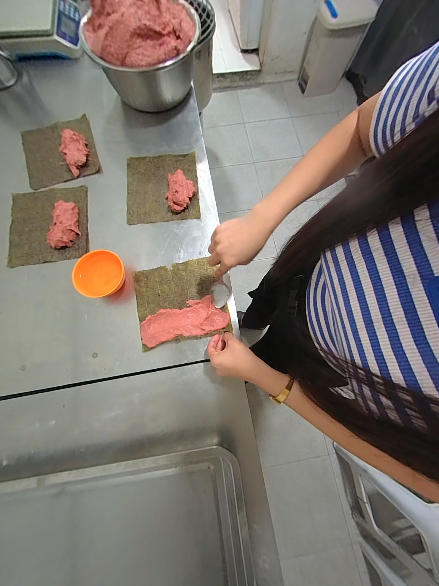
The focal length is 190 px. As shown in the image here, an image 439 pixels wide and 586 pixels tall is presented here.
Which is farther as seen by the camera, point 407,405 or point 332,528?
point 332,528

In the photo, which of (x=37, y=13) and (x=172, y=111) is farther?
(x=37, y=13)

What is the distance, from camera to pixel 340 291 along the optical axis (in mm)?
182

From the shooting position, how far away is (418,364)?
13.3 centimetres

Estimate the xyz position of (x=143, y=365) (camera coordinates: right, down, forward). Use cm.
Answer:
(-16.0, 15.3, 40.8)

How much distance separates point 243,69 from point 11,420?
8.412 feet

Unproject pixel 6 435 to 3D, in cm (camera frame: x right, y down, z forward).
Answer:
(-42.3, 28.3, 38.5)

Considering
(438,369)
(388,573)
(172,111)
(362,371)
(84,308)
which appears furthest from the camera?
(388,573)

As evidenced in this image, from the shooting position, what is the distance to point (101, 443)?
1.290 ft

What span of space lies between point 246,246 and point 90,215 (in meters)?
0.433

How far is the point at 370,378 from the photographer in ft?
0.512

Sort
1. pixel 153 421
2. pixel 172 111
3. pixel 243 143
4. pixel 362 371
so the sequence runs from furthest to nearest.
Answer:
1. pixel 243 143
2. pixel 172 111
3. pixel 153 421
4. pixel 362 371

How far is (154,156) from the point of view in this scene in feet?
1.763

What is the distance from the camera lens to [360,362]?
164 millimetres

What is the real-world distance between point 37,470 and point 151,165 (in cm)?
73.1

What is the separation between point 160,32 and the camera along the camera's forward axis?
447 millimetres

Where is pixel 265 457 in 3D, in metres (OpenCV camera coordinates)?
(0.248, 0.889, 1.047)

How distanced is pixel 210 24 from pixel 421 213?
1477mm

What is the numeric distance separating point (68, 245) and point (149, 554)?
0.649 meters

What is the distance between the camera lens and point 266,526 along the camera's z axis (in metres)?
0.364

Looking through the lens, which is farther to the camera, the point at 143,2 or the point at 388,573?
the point at 388,573

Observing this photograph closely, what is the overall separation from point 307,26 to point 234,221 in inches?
86.12

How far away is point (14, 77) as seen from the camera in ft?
1.963
